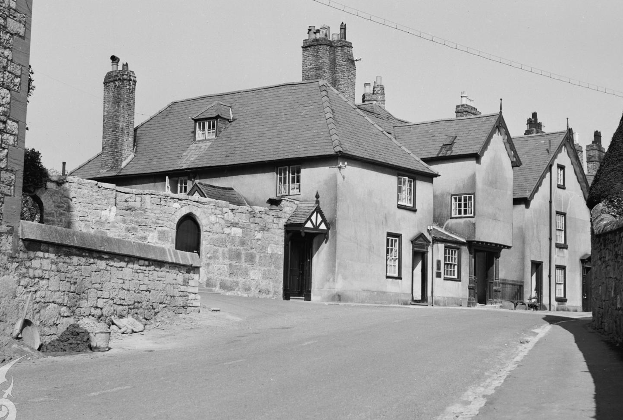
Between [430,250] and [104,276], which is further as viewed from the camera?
[430,250]

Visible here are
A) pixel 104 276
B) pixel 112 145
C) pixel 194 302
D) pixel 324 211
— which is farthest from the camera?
pixel 112 145

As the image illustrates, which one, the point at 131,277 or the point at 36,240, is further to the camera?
the point at 131,277

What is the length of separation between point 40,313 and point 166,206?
1295 centimetres

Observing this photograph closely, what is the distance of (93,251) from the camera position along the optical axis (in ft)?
52.3

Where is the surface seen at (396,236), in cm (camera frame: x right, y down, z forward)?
(361, 113, 3483)

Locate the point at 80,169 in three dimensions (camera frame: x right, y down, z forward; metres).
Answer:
(-11.30, -1.98, 40.10)

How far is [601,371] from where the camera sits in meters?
11.5

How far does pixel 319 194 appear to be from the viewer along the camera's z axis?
32.4m

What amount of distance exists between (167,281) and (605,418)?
1198 centimetres

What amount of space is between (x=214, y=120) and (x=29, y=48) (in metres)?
22.7

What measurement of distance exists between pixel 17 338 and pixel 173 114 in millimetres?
27621

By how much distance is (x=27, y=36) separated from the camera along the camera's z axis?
48.6ft

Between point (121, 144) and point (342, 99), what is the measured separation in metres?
10.5

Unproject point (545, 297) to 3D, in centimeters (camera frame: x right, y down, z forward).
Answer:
(1288, 480, 4476)

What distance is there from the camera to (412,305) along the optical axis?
33.9 m

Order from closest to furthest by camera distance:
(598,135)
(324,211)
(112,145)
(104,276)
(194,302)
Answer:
(104,276) → (194,302) → (324,211) → (112,145) → (598,135)

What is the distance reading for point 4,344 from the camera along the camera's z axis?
13322 millimetres

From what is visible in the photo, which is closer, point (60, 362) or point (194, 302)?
point (60, 362)

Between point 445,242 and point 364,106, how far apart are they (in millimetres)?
12571

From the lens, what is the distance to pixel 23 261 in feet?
46.6

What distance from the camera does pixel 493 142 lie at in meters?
40.6

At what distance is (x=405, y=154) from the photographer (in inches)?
1438
